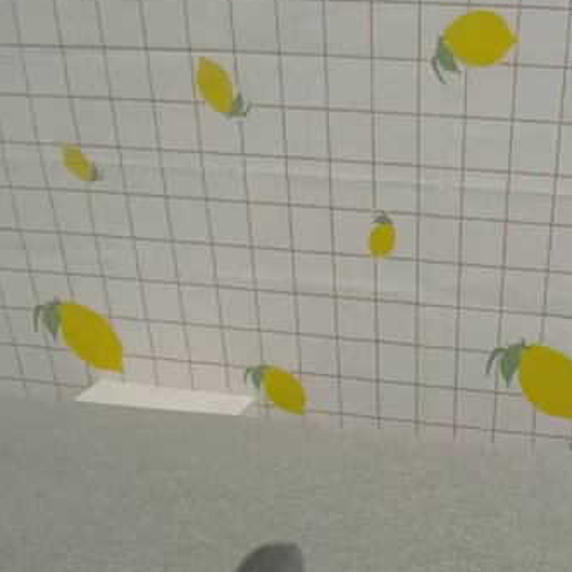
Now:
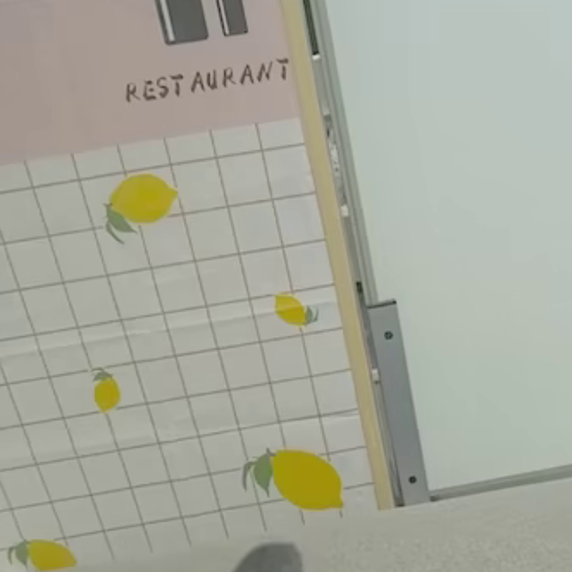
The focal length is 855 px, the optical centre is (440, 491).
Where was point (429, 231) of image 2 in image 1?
out of view
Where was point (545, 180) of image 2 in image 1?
out of view
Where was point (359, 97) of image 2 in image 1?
out of view
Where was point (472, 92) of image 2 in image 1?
out of view
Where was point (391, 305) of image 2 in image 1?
out of view
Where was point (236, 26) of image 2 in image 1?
out of view
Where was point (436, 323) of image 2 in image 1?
out of view
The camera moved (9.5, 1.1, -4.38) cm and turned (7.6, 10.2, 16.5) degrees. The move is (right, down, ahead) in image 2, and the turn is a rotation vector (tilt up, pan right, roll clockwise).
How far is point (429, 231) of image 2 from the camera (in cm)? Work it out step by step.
In image 1: out of view, so can't triangulate
Depth ≈ 107.9 cm
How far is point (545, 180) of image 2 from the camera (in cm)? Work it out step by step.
In image 1: out of view, so can't triangulate
Depth ≈ 107.3 cm
